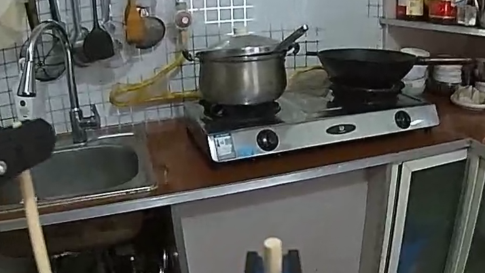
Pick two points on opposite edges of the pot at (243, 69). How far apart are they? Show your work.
Actual size ~ 18.5 cm
Edge pixels: (249, 35), (258, 104)
Apparent size = sqrt((258 - 249)**2 + (104 - 35)**2) = 70 px
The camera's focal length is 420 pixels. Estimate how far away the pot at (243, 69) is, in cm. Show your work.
Distance from the camera = focal length * actual size / apparent size = 420 * 18.5 / 70 = 111.0 cm
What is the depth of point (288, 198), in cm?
110.4
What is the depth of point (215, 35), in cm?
140.3
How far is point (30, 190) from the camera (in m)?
0.158
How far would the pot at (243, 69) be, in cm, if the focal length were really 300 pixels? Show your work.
Distance from the camera = focal length * actual size / apparent size = 300 * 18.5 / 70 = 79.3 cm
